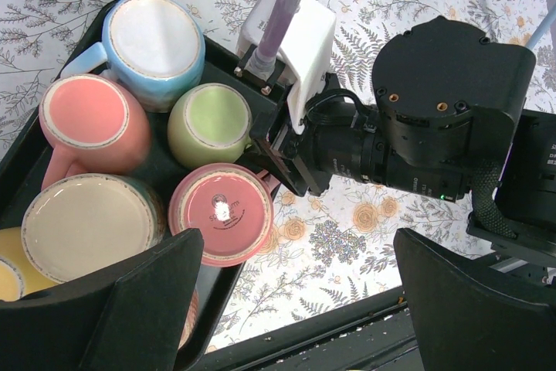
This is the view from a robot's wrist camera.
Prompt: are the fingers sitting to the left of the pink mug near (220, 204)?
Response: Nope.

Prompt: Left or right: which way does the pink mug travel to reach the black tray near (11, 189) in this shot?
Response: Left.

